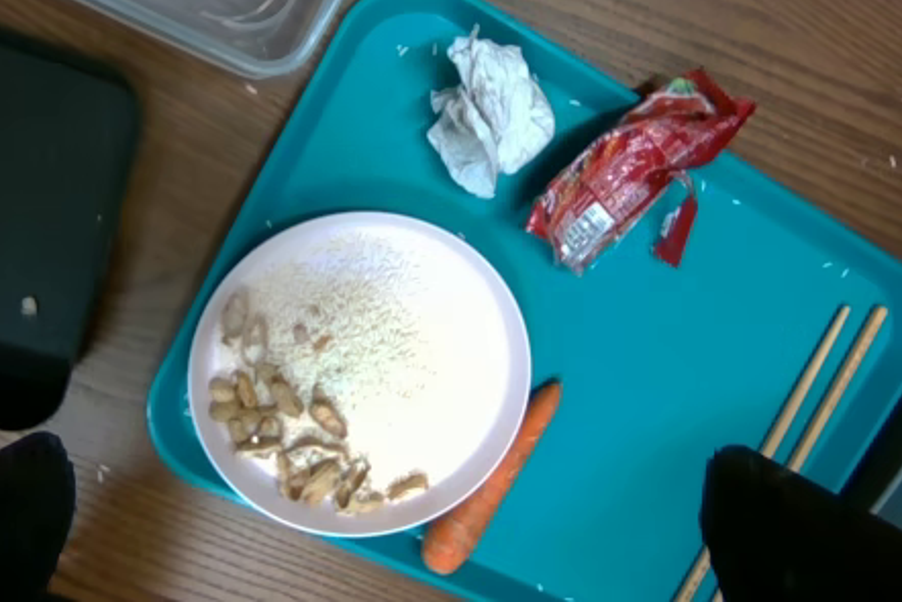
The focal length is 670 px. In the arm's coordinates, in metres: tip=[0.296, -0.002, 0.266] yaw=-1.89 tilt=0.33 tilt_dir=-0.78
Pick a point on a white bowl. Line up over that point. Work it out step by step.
White bowl: at (484, 315)
Going straight down, the gripper lands at: (313, 224)
Error right in the picture ≈ 0.095 m
Error up in the picture ≈ -0.053 m
Picture right, in the arm's axes = (cos(yaw), sin(yaw)) = (cos(-1.89), sin(-1.89)) = (-0.314, -0.949)
Picture up, in the arm's axes = (-sin(yaw), cos(yaw)) = (0.949, -0.314)
Move = error right × picture right + error up × picture up = 0.095 × (-0.314, -0.949) + (-0.053) × (0.949, -0.314) = (-0.080, -0.074) m
New position = tip + move = (0.296, -0.002) + (-0.080, -0.074) = (0.216, -0.076) m
Length of the move = √((-0.080)² + (-0.074)²) = 0.109 m
Lined up before the move (within 0.02 m)? 0.109 ≥ 0.02, so no
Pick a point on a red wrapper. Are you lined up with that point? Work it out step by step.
Red wrapper: at (676, 131)
Going straight down, the gripper lands at: (313, 224)
Error right in the picture ≈ 0.192 m
Error up in the picture ≈ 0.050 m
Picture right, in the arm's axes = (cos(yaw), sin(yaw)) = (cos(-1.89), sin(-1.89)) = (-0.314, -0.949)
Picture up, in the arm's axes = (-sin(yaw), cos(yaw)) = (0.949, -0.314)
Move = error right × picture right + error up × picture up = 0.192 × (-0.314, -0.949) + 0.050 × (0.949, -0.314) = (-0.013, -0.198) m
New position = tip + move = (0.296, -0.002) + (-0.013, -0.198) = (0.283, -0.200) m
Length of the move = √((-0.013)² + (-0.198)²) = 0.198 m
Lined up (within 0.02 m)? 0.198 ≥ 0.02, so no
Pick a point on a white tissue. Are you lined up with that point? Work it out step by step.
White tissue: at (494, 129)
Going straight down, the gripper lands at: (313, 224)
Error right in the picture ≈ 0.089 m
Error up in the picture ≈ 0.049 m
Picture right, in the arm's axes = (cos(yaw), sin(yaw)) = (cos(-1.89), sin(-1.89)) = (-0.314, -0.949)
Picture up, in the arm's axes = (-sin(yaw), cos(yaw)) = (0.949, -0.314)
Move = error right × picture right + error up × picture up = 0.089 × (-0.314, -0.949) + 0.049 × (0.949, -0.314) = (0.019, -0.100) m
New position = tip + move = (0.296, -0.002) + (0.019, -0.100) = (0.315, -0.102) m
Length of the move = √(0.019² + (-0.100)²) = 0.102 m
Lined up (within 0.02 m)? 0.102 ≥ 0.02, so no
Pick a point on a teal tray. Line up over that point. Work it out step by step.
Teal tray: at (676, 347)
Going straight down, the gripper lands at: (313, 224)
Error right in the picture ≈ 0.219 m
Error up in the picture ≈ -0.080 m
Picture right, in the arm's axes = (cos(yaw), sin(yaw)) = (cos(-1.89), sin(-1.89)) = (-0.314, -0.949)
Picture up, in the arm's axes = (-sin(yaw), cos(yaw)) = (0.949, -0.314)
Move = error right × picture right + error up × picture up = 0.219 × (-0.314, -0.949) + (-0.080) × (0.949, -0.314) = (-0.145, -0.183) m
New position = tip + move = (0.296, -0.002) + (-0.145, -0.183) = (0.151, -0.185) m
Length of the move = √((-0.145)² + (-0.183)²) = 0.233 m
Lined up before the move (within 0.02 m)? 0.233 ≥ 0.02, so no
